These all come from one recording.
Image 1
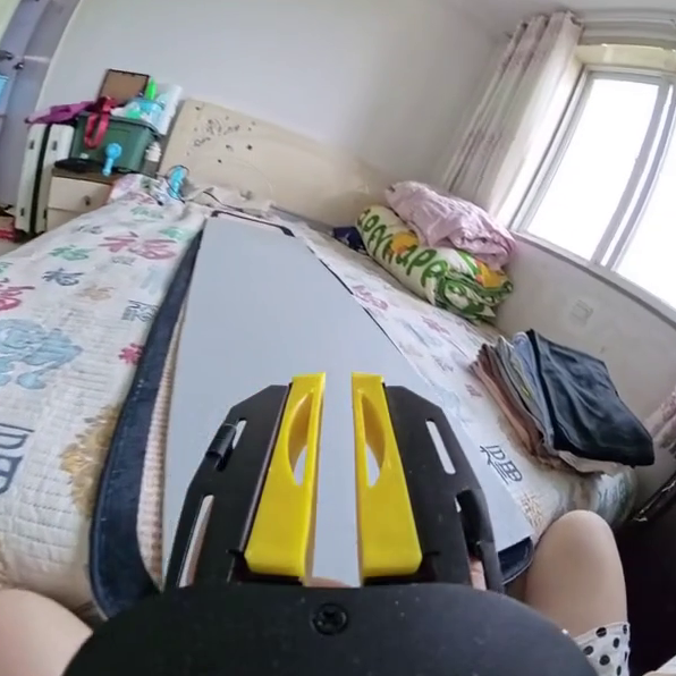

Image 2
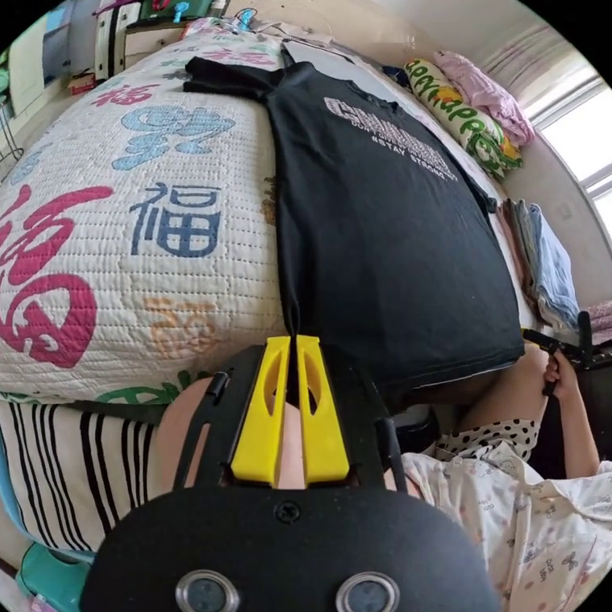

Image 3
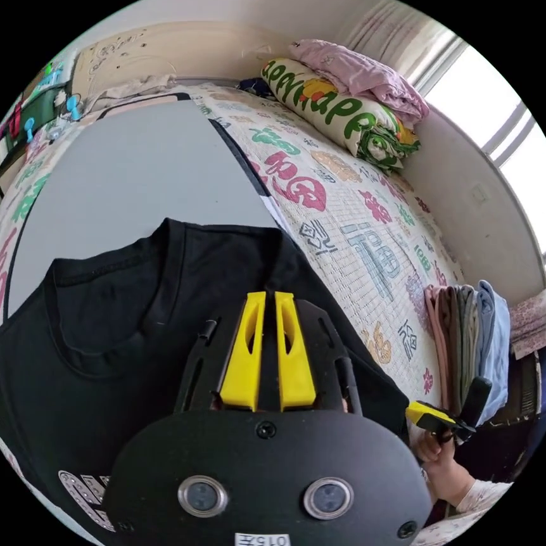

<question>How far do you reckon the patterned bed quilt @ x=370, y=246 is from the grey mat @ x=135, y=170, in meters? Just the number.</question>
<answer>0.70</answer>
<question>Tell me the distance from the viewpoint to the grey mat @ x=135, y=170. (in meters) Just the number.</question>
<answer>0.34</answer>
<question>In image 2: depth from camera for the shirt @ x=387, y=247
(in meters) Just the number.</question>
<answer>0.37</answer>
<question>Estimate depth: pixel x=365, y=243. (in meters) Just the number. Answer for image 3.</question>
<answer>0.51</answer>
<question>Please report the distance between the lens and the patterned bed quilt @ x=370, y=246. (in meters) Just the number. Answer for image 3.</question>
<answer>0.52</answer>
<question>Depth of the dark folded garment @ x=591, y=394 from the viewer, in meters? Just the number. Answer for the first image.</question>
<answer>1.04</answer>
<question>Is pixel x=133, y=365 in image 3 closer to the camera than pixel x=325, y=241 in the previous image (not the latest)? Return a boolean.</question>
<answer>true</answer>
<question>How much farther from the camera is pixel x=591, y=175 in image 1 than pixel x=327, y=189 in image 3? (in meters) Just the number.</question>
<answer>1.70</answer>
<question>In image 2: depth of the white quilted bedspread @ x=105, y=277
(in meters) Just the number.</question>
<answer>0.20</answer>
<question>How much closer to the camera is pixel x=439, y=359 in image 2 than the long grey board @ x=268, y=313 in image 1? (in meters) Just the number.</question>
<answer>0.62</answer>
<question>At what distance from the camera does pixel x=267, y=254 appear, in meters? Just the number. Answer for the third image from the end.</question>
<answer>1.59</answer>
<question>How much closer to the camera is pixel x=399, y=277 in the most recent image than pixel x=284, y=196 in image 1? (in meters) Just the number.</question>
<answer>2.76</answer>
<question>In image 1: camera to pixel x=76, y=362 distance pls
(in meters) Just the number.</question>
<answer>0.51</answer>
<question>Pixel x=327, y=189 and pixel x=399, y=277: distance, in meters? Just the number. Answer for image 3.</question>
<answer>0.39</answer>
